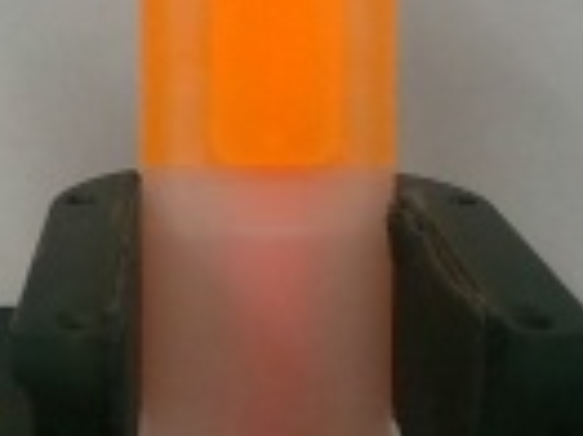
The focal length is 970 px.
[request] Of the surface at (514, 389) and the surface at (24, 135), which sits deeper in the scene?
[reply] the surface at (24, 135)
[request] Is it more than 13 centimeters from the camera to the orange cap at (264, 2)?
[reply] no
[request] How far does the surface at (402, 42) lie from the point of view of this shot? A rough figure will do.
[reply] about 14 centimeters
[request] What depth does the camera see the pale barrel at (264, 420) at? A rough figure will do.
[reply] about 9 centimeters
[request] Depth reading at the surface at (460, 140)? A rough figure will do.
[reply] about 14 centimeters
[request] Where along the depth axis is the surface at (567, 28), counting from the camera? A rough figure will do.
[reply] about 15 centimeters
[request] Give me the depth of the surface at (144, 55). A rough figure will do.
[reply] about 9 centimeters
